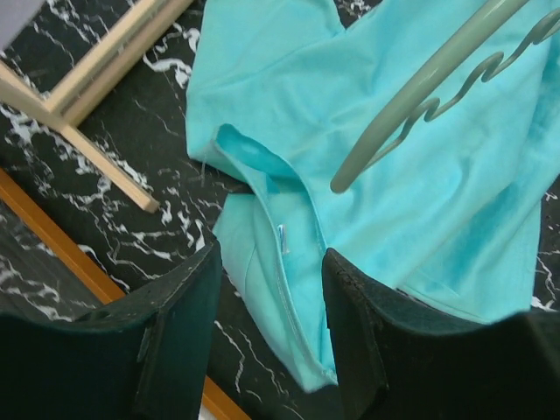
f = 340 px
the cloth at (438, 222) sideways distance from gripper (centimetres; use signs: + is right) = +13.6
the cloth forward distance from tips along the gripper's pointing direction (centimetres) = 9.2
